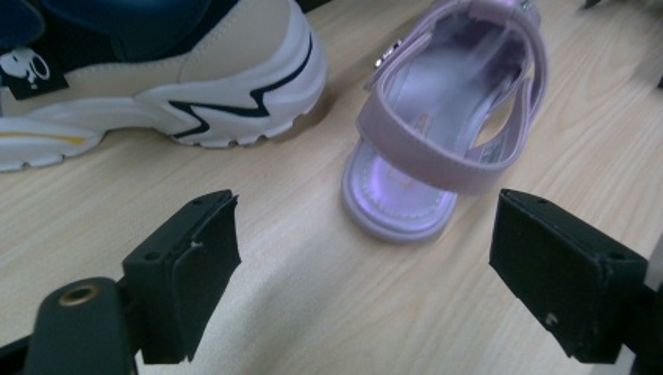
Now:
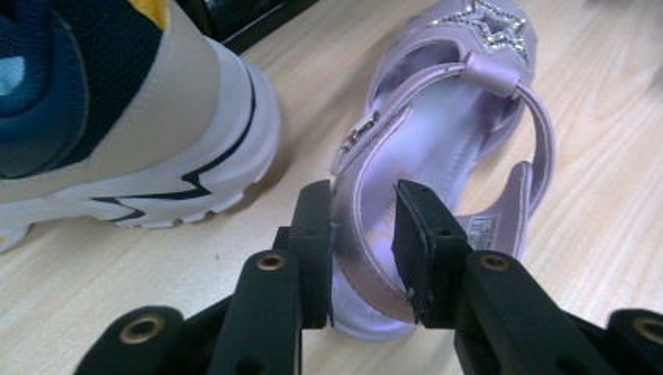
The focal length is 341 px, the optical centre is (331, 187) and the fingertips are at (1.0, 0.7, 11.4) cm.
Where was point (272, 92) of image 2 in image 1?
[321, 46]
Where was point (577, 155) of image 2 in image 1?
[573, 123]
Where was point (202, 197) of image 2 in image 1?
[260, 118]
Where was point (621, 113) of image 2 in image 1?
[609, 95]
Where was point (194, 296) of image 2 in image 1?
[245, 204]
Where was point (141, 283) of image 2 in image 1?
[198, 191]
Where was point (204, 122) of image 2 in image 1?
[276, 44]
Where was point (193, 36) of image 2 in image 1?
out of view
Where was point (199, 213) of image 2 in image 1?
[253, 136]
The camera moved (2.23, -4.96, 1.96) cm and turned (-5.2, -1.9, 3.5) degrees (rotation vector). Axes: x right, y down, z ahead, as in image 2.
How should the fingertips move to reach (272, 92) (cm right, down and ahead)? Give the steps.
In image 1: (321, 46)
Lens distortion: small
Without the rotation = (321, 46) rotated by (5.2, 1.9, -3.5) degrees = (322, 9)
Parallax in y = 9 - 92 = -83 px
Pixels from centre = 9 - 187 = -178 px
Depth = (focal length × move down - pixels from centre × move ahead) / parallax = (341 × (-4.96) - (-178) × 1.96) / (-83) = (-1691.36 - (-348.88)) / (-83) = -1342.48 / (-83) = 16.2 cm
Right of the camera = (x - centre x) × depth / focal length = (272 - 331) × 16.2 / 341 = -2.8 cm
Down from the camera = (y - centre y) × depth / focal length = (92 - 187) × 16.2 / 341 = -4.5 cm
Offset = (right, down, depth) - fingertips = (-2.8, -4.5, 16.2) - (1.0, 0.7, 11.4) = (-3.8, -5.2, 4.8) cm
Would the fingertips close on that exact spot? no
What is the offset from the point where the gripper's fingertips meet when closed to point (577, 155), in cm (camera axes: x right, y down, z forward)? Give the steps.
In image 1: (573, 123)
Lens distortion: small
Without the rotation = (573, 123) rotated by (5.2, 1.9, -3.5) degrees = (591, 72)
Parallax in y = 72 - 155 = -83 px
Pixels from centre = 72 - 187 = -115 px
Depth = (focal length × move down - pixels from centre × move ahead) / parallax = (341 × (-4.96) - (-115) × 1.96) / (-83) = (-1691.36 - (-225.4)) / (-83) = -1465.96 / (-83) = 17.7 cm
Right of the camera ≈ 13.0 cm
Down from the camera ≈ -1.7 cm
Offset = (right, down, depth) - fingertips = (13.0, -1.7, 17.7) - (1.0, 0.7, 11.4) = (12.0, -2.4, 6.3) cm
Would the fingertips close on that exact spot? no
